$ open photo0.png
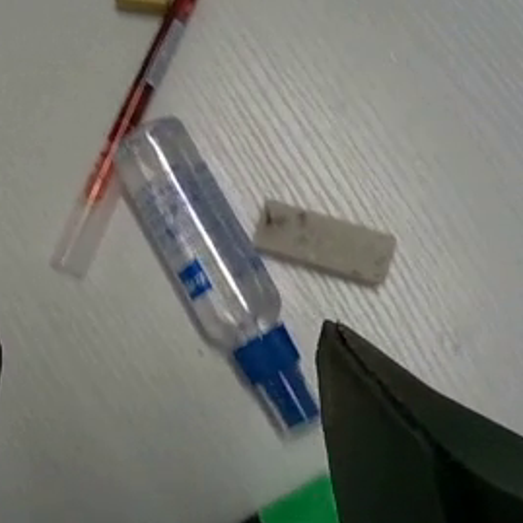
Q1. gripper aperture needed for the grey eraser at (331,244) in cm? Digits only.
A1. 2.2

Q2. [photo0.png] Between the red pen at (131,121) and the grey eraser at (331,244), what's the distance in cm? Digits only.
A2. 9.7

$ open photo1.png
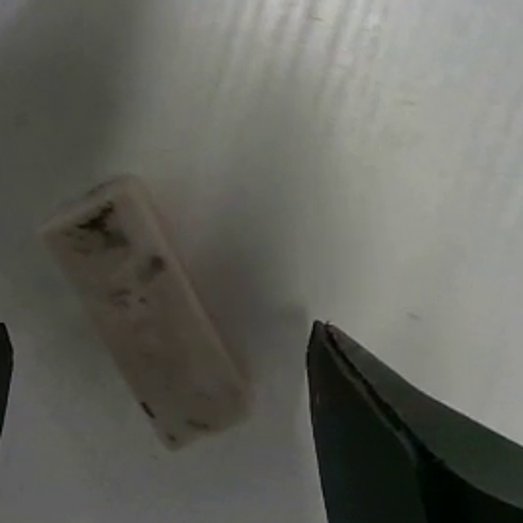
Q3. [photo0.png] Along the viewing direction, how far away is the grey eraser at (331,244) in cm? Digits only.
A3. 30.0

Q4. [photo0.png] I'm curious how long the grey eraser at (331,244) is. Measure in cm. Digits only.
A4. 5.4

